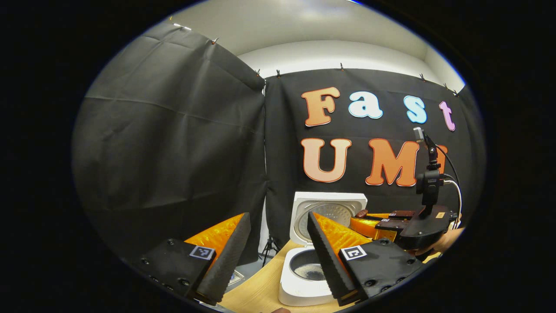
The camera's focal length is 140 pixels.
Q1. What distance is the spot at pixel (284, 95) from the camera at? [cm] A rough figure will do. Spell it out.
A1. one hundred nine centimetres

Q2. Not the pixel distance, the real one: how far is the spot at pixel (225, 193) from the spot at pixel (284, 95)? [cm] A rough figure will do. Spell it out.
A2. ninety-seven centimetres

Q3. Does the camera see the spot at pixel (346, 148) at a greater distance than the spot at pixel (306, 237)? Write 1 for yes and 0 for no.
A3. 1

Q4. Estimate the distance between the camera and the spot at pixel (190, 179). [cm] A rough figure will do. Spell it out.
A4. forty-nine centimetres

